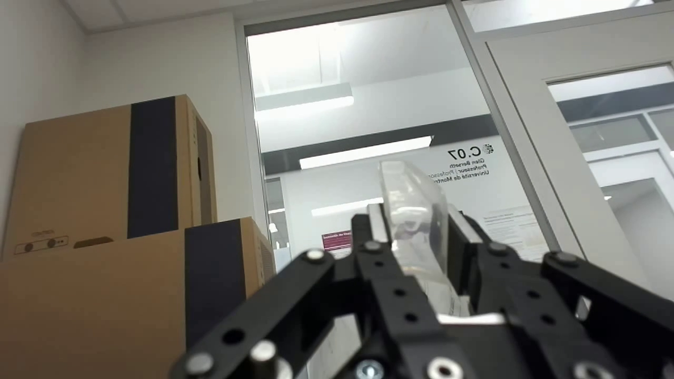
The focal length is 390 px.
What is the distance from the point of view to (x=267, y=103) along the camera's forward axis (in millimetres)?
2431

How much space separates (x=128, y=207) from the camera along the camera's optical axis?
4.310ft

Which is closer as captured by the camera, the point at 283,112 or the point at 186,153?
the point at 186,153

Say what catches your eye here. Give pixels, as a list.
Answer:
- clear jar (417, 237)

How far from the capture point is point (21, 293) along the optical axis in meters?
1.04

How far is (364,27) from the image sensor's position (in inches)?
98.45

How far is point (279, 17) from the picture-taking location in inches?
97.81

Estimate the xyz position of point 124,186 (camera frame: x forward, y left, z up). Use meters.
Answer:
(1.338, 0.731, 0.014)

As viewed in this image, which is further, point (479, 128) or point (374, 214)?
point (479, 128)

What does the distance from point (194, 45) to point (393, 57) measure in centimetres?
122.7

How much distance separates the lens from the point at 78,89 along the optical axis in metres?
2.01

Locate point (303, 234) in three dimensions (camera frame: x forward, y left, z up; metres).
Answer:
(2.319, 0.198, -0.268)

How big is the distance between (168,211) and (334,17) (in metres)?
1.77

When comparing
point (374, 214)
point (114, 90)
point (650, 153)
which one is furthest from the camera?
point (650, 153)

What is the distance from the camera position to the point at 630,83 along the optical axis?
8.266ft

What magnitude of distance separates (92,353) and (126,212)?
475 mm

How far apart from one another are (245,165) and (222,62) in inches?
26.68

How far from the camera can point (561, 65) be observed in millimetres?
2254
